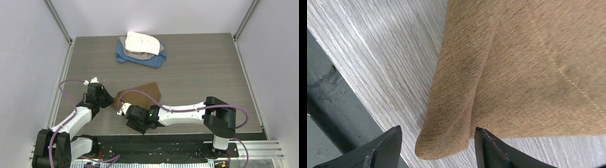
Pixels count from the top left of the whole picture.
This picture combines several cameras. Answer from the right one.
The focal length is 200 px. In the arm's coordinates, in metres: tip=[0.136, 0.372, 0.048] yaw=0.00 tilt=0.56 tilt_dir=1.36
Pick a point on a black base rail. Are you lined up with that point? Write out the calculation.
Black base rail: pixel (320, 120)
Spot straight below the gripper: (437, 130)
Gap right in the picture ≈ -0.098 m
Gap up in the picture ≈ -0.001 m
Picture right, in the arm's axes = (cos(yaw), sin(yaw)) = (cos(0.00), sin(0.00)) = (1.000, 0.000)
Picture up, in the arm's axes = (-sin(yaw), cos(yaw)) = (0.000, 1.000)
Move = gap right · picture right + gap up · picture up = -0.098 · (1.000, 0.000) + (-0.001) · (0.000, 1.000) = (-0.098, -0.001) m
New position = tip + move = (0.136, 0.372) + (-0.098, -0.001) = (0.038, 0.371) m
Length of the move = √((-0.098)² + (-0.001)²) = 0.098 m
Lined up (within 0.02 m)? 0.098 ≥ 0.02, so no
